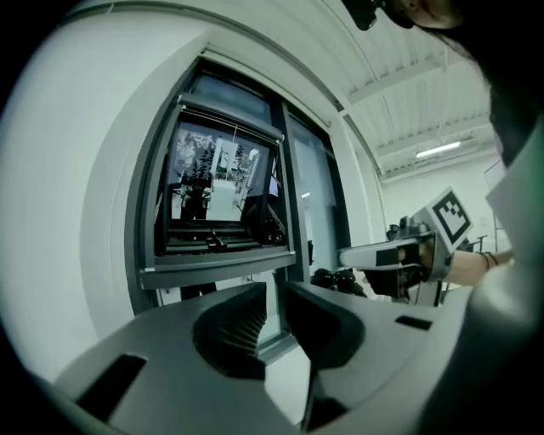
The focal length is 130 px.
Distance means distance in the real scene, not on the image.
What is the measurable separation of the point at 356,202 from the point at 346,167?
16.42 inches

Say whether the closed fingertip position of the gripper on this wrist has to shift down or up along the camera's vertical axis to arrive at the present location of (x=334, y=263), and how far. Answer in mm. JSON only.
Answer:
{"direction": "down", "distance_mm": 497}

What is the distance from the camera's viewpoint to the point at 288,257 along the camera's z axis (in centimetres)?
71.3

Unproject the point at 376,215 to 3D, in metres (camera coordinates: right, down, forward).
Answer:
(1.707, -0.044, 1.798)

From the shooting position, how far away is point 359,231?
117.6cm

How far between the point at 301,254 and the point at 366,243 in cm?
86.8

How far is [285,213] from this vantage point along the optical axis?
759 mm

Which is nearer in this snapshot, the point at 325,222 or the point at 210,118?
the point at 210,118

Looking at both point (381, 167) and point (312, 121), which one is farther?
point (381, 167)

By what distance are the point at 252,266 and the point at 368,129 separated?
2.681 m

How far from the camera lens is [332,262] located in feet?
4.560

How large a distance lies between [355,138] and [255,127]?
196.8cm

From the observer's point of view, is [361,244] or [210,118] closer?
[210,118]

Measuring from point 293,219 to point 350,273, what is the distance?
0.804m

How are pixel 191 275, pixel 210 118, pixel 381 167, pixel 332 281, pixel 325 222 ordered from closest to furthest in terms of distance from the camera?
pixel 191 275 < pixel 210 118 < pixel 332 281 < pixel 325 222 < pixel 381 167

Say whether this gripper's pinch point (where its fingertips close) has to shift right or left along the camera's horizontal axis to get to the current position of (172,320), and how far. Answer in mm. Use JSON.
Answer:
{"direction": "left", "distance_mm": 51}

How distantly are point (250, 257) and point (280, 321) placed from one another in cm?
67.6

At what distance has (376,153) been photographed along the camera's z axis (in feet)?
7.229

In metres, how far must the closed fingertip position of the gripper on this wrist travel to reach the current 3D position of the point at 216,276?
0.460

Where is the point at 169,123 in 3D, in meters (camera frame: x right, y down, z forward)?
(-0.466, -0.423, 0.399)

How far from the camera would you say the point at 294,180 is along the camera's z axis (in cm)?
77.9

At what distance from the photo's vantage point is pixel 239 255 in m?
0.534

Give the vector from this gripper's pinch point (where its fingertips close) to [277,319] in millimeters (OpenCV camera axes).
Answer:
(19, 711, 704)

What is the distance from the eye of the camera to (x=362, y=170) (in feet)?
6.465

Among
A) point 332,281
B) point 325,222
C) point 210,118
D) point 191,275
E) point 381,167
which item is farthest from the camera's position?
point 381,167

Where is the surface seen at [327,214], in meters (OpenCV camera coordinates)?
(0.630, -0.041, 1.441)

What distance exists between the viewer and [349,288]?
940 millimetres
